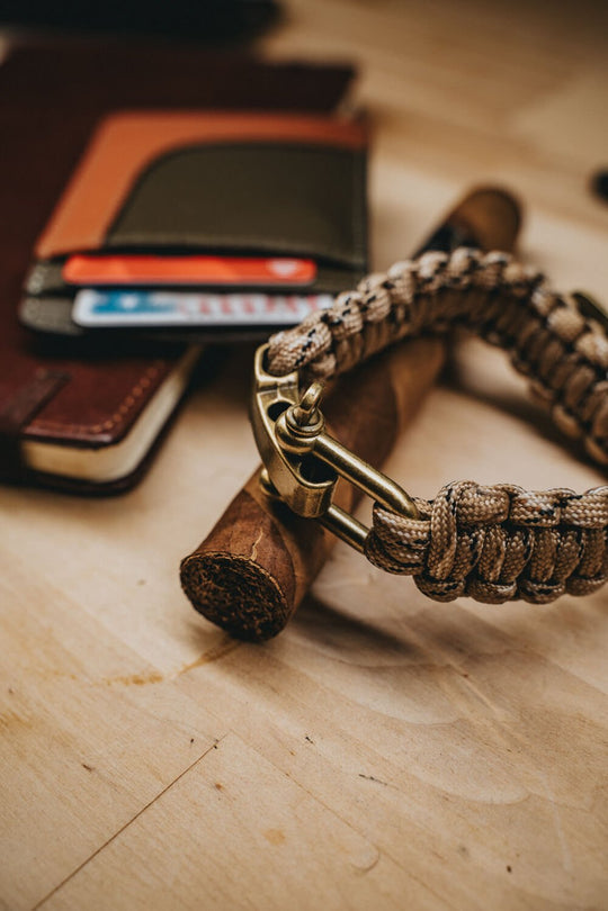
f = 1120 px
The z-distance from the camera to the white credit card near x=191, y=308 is 0.339 meters.
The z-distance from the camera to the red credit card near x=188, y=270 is 0.346 meters.
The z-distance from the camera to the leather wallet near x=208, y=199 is 0.365 meters.
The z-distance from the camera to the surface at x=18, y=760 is 0.278 meters.
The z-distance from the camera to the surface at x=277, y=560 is 0.273 meters.
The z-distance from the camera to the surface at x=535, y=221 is 0.447 meters.
